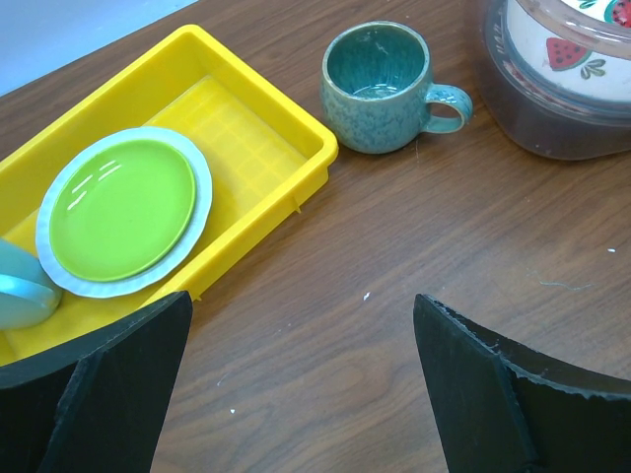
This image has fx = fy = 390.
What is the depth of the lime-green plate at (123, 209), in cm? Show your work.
Real size ≈ 14.9 cm
Edge pixels: (65, 268), (180, 153)
Size in the image = √((180 − 65)² + (268 − 153)²) = 163 px
Distance from the camera = focal length × real size ÷ size in the image = 390 × 14.9 ÷ 163 = 35.7 cm
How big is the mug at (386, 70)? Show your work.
Real size ≈ 11.2 cm
Edge pixels: (371, 22), (408, 141)
Size in the image = √((408 − 371)² + (141 − 22)²) = 125 px
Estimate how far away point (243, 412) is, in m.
0.32
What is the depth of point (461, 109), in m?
0.32
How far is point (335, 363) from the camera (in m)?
0.33
